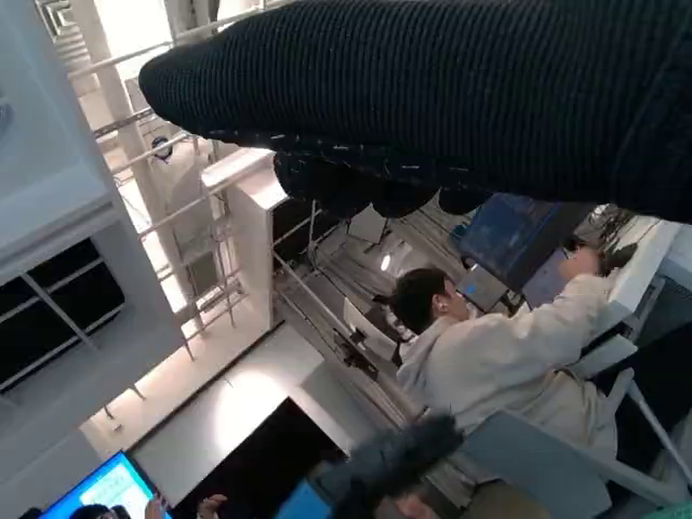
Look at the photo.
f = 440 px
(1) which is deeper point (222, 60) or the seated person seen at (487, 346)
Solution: the seated person seen at (487, 346)
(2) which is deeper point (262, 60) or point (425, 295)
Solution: point (425, 295)
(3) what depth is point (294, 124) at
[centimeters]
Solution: around 7.2 cm
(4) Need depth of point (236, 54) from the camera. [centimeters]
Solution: around 7.2 cm
